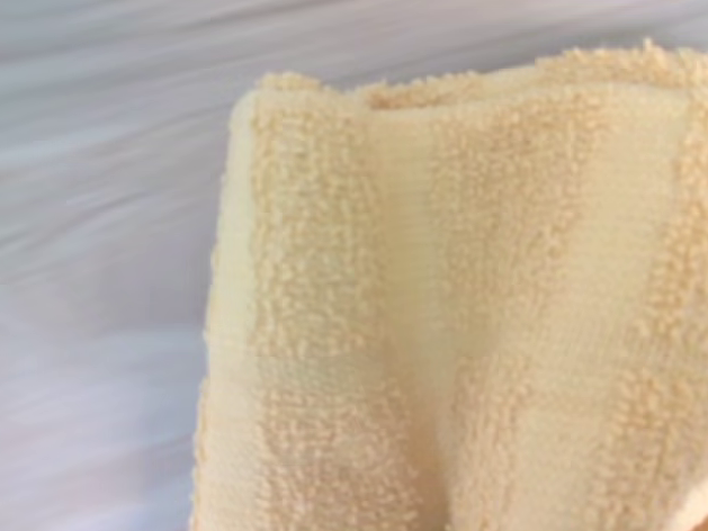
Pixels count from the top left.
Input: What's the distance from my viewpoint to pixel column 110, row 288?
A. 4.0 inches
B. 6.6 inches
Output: B.
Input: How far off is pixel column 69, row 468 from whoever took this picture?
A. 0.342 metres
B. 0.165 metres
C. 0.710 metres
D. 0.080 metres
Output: B.
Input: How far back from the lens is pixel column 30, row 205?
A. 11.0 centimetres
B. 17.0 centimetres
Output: B.
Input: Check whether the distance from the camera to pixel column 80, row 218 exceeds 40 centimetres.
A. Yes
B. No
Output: B.
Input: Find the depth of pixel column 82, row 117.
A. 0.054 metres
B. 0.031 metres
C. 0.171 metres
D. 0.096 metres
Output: C.
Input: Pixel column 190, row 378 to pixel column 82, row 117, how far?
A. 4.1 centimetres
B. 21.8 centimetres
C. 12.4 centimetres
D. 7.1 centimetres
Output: D.
